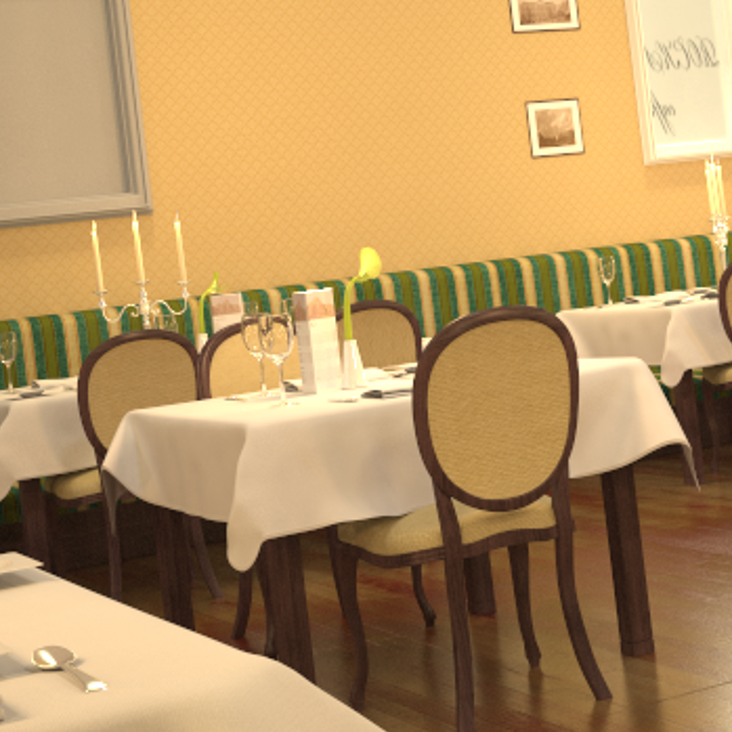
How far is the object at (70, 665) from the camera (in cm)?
165.4
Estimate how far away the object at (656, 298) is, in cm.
861.6
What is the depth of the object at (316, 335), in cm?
504.9
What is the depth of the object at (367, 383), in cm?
526.2
